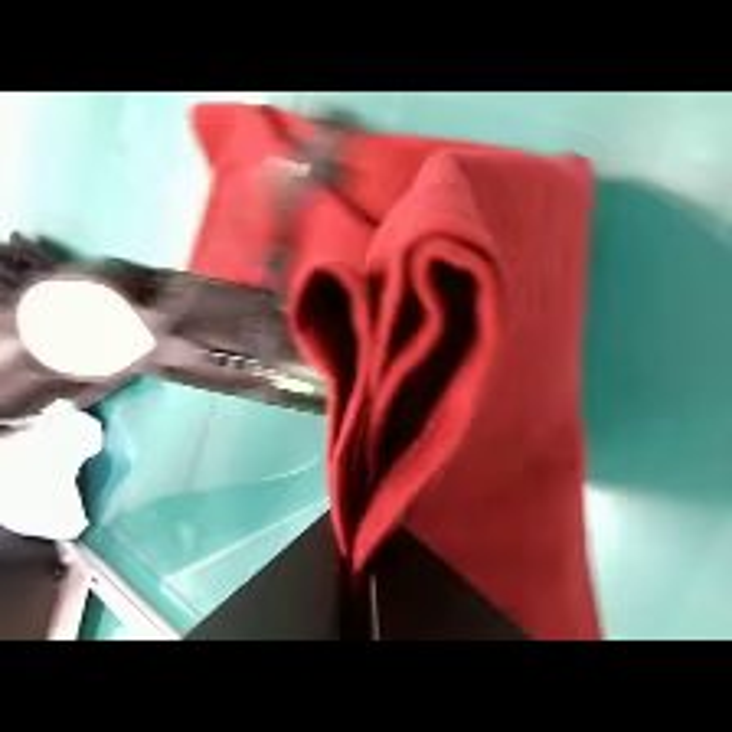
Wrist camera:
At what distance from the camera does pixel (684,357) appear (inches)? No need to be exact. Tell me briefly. From the viewpoint of this photo, pixel (684,357) is 16 in away.
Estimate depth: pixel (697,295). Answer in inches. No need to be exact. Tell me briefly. The z-distance from the camera to pixel (697,295) is 15 in.
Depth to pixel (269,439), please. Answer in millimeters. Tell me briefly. The range from the camera to pixel (269,439) is 584 mm.
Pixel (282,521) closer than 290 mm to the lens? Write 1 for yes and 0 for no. 0
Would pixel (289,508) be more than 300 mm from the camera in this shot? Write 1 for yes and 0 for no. 1
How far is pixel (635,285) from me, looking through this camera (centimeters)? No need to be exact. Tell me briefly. The estimated depth of pixel (635,285) from the camera is 41 cm.
